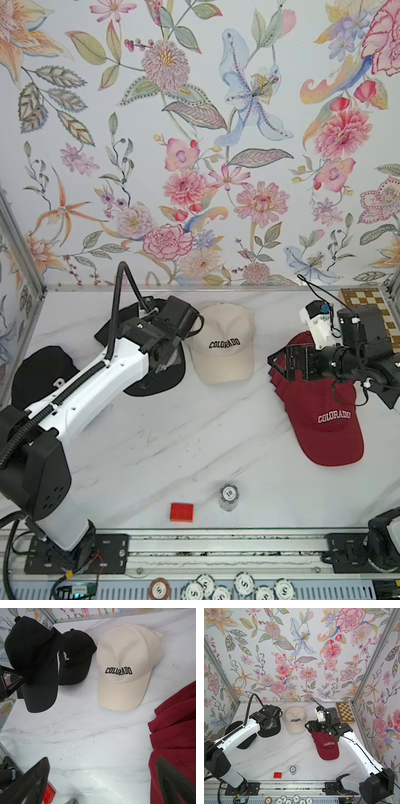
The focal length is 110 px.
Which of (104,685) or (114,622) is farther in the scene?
(114,622)

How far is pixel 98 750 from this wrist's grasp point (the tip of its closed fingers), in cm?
25.8

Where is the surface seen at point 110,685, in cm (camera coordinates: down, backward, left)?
(-6.2, -34.1, -3.9)

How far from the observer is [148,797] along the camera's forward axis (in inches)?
10.19

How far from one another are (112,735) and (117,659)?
207mm

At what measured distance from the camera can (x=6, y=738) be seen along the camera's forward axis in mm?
580

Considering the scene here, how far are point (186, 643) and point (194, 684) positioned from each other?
6.65 inches

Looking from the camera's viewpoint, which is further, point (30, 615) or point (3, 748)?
point (30, 615)

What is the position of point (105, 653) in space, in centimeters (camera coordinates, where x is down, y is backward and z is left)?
(-14.8, -32.7, -2.4)

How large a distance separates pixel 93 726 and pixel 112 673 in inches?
6.76

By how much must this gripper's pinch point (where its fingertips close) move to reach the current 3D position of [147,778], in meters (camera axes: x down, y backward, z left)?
(0.116, -0.171, -0.116)

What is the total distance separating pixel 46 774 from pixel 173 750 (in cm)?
18.8

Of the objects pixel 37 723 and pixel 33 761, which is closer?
pixel 33 761

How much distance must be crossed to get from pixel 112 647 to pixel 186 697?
20.5 cm

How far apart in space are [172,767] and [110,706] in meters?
0.255

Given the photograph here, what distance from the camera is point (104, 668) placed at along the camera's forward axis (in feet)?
1.121

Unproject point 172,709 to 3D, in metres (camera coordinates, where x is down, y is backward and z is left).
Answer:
(0.006, -0.214, -0.150)

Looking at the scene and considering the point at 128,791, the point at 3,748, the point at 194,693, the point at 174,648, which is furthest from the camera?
the point at 3,748

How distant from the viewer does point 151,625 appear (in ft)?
1.203

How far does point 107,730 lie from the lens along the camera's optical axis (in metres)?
0.345

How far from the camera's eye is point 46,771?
9.5 cm

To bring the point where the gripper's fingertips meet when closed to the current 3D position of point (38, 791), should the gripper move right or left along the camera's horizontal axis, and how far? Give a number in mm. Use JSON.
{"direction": "left", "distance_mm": 49}

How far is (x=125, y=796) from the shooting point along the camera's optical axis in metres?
0.281

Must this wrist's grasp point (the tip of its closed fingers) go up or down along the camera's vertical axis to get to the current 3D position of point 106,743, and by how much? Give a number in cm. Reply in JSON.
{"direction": "down", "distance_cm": 5.8}

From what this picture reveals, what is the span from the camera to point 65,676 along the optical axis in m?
0.461

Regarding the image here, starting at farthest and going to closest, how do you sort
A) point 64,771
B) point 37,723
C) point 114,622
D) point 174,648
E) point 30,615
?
1. point 30,615
2. point 37,723
3. point 114,622
4. point 64,771
5. point 174,648

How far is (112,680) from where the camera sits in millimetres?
333
